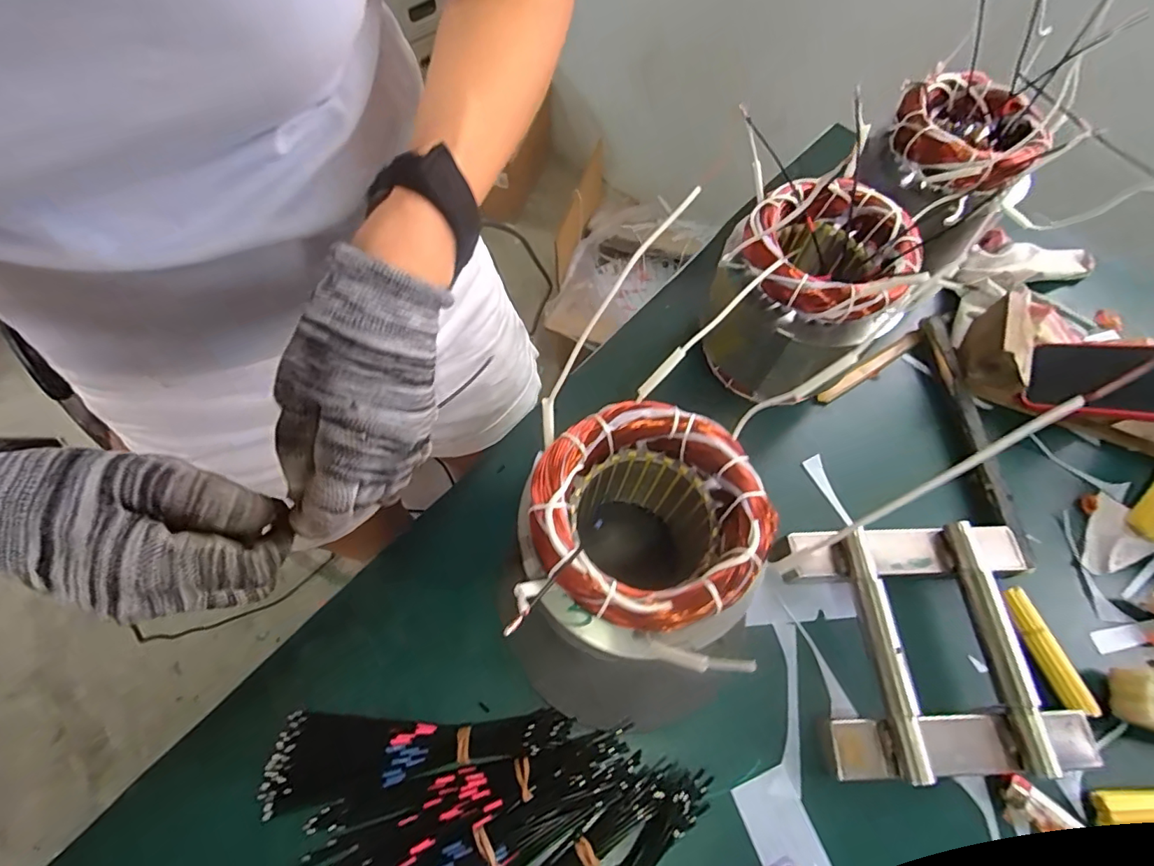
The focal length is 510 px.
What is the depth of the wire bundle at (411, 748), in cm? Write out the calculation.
Edges: (257, 799), (570, 718)
Physical size ≈ 23.1 cm
Size in the image = √((570 - 257)² + (799 - 718)²) = 323 px
Distance = focal length × physical size / size in the image = 510 × 23.1 / 323 = 36.5 cm
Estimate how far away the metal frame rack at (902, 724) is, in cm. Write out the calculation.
Edges: (828, 752), (1100, 752)
Physical size ≈ 21.5 cm
Size in the image = 1100 - 828 = 272 px
Distance = focal length × physical size / size in the image = 510 × 21.5 / 272 = 40.3 cm
